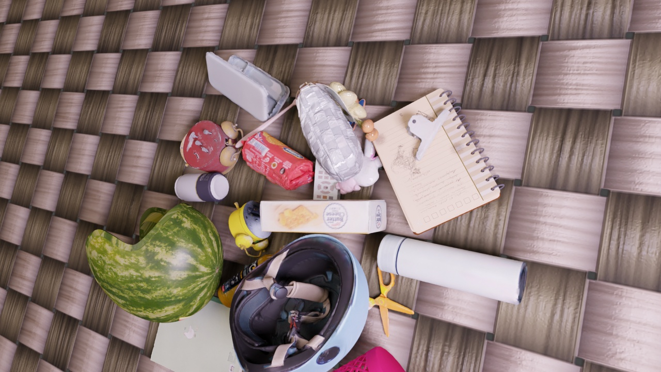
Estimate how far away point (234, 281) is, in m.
0.924
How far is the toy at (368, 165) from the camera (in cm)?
89.0
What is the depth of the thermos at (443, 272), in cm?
76.6
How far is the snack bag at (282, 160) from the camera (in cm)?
97.0
